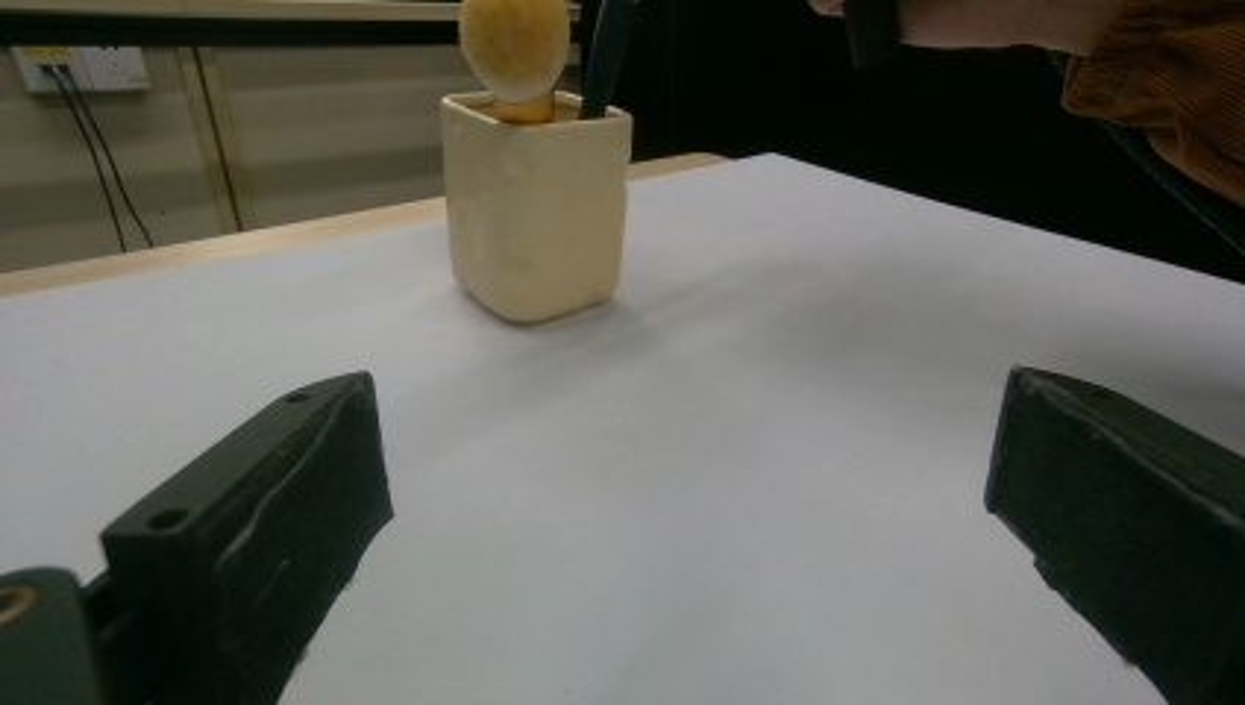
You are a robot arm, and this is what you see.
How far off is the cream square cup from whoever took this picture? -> 30.4 cm.
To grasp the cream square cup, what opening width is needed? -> 9.6 cm.
